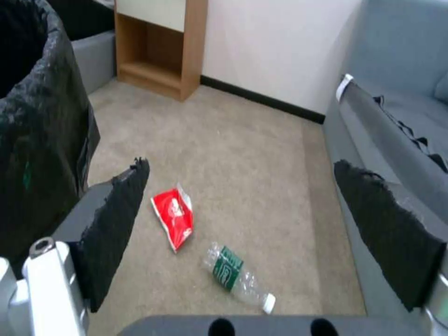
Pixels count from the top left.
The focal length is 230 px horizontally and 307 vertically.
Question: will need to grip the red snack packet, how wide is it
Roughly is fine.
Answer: Approx. 87 millimetres.

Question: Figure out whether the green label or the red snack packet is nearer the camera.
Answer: The green label.

